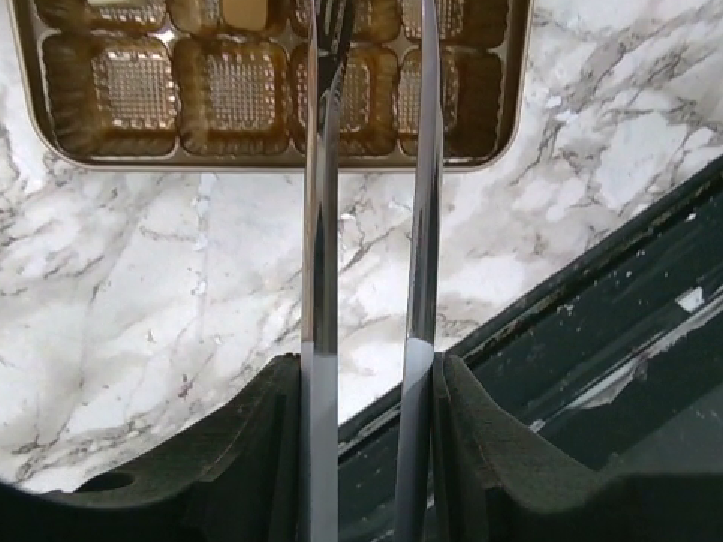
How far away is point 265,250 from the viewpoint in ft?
0.991

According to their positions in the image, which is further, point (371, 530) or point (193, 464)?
point (371, 530)

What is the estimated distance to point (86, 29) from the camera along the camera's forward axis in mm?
232

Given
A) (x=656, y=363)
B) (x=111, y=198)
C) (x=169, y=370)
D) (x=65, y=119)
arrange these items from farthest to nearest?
(x=656, y=363) → (x=169, y=370) → (x=111, y=198) → (x=65, y=119)

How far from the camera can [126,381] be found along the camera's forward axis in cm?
31.5

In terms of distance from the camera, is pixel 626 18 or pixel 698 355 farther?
pixel 698 355

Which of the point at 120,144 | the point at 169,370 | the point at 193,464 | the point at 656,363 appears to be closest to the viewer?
the point at 193,464

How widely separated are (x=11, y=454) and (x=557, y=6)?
36.4 centimetres

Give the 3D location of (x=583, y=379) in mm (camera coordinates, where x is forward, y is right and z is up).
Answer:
(360, 140, -68)

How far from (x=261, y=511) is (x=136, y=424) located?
25.9 cm

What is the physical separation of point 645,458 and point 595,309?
0.129 meters

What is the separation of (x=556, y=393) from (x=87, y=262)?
27.6 cm

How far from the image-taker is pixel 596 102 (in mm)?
301

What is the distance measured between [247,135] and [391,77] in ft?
0.224

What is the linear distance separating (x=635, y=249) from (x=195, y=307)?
9.84 inches

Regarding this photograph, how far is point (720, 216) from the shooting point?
336 mm

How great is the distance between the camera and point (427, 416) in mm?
125

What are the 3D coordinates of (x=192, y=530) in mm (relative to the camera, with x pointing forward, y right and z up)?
(62, -18, -28)

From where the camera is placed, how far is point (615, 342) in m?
0.355

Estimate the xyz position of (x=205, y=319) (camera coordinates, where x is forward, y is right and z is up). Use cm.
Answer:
(31.0, -8.1, -2.5)

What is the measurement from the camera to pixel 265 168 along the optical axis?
0.238 meters

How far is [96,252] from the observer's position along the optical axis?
290mm
